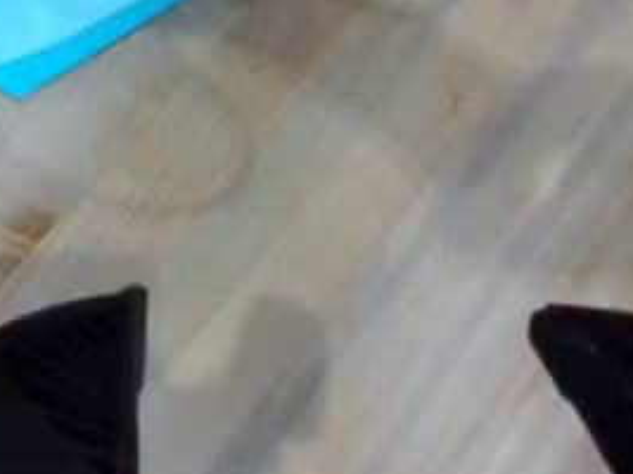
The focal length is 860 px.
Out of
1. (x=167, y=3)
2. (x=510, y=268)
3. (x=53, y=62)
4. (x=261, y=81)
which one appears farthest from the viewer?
(x=510, y=268)

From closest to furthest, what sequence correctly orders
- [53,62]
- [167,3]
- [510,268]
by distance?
1. [53,62]
2. [167,3]
3. [510,268]

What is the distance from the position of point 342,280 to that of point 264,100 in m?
0.103

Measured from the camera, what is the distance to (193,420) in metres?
0.427

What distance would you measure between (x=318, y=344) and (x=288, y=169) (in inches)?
3.66

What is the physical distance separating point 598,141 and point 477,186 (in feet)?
0.269

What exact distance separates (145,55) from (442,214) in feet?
0.595

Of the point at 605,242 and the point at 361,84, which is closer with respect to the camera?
the point at 361,84

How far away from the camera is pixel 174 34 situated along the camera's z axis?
1.464 feet

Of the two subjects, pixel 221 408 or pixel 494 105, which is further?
pixel 494 105

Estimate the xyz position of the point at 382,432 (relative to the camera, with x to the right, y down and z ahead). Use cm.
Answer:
(3.3, 10.2, 46.4)

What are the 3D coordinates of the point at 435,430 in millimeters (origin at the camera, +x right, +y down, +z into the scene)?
(60, 102, 474)

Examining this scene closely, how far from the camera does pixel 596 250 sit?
1.716 ft

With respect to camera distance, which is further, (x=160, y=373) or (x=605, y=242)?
(x=605, y=242)

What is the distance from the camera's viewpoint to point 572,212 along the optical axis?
0.520 metres

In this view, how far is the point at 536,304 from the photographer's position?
0.505 metres

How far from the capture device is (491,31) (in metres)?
0.515

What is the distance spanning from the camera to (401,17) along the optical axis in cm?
49.6

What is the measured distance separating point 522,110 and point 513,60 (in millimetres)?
29

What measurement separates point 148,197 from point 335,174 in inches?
4.04

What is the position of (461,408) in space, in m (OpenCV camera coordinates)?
(0.074, 0.091, 0.481)

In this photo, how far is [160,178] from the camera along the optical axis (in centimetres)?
43.4

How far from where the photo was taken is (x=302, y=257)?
1.503 ft
